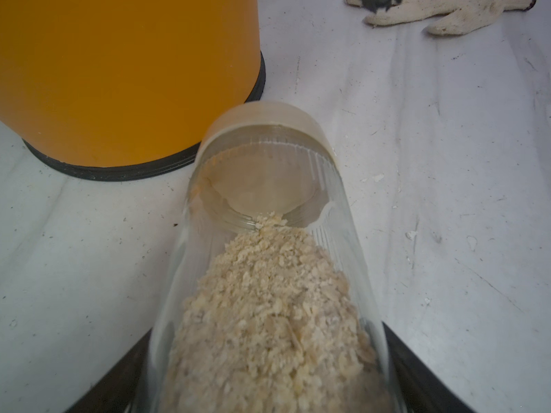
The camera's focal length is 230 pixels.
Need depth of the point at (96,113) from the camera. 132 mm
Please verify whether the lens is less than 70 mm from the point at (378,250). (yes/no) no
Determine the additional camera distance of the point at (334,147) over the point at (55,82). 82 mm
